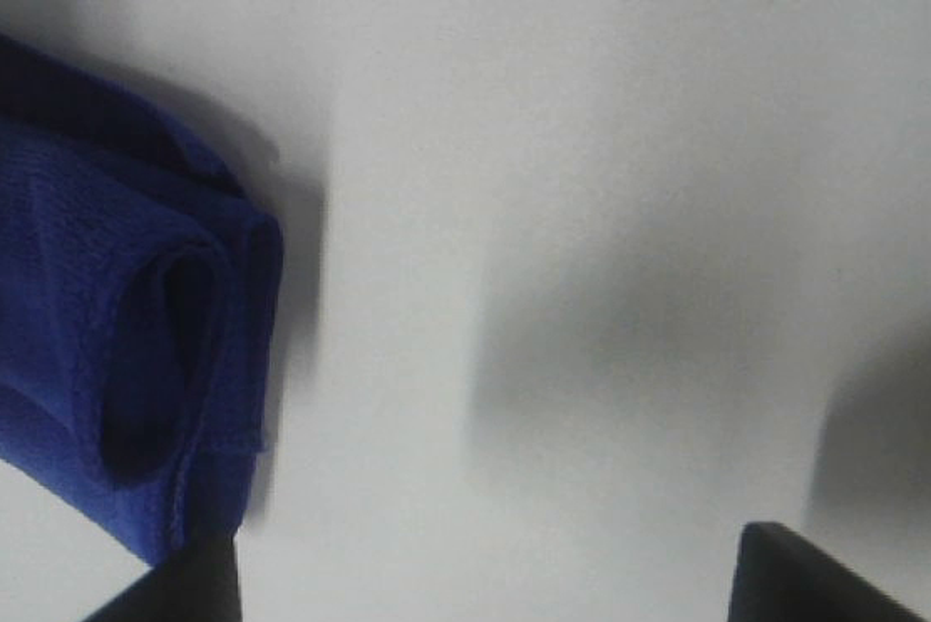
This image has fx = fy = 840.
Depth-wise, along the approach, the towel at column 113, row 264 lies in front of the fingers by 0.028 meters.
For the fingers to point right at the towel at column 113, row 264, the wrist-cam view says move up.
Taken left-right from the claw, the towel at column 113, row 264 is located 0.056 meters to the left.
